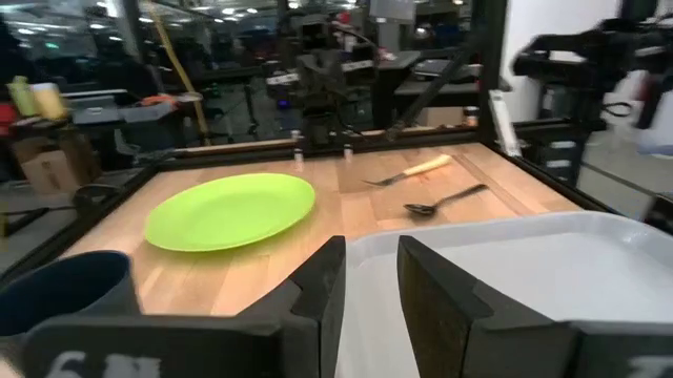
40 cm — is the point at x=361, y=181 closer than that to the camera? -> No
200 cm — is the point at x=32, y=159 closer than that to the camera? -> No
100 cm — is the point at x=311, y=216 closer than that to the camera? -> Yes
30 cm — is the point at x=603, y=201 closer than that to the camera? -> No
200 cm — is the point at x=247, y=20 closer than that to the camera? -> No
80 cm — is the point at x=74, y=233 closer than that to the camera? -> Yes
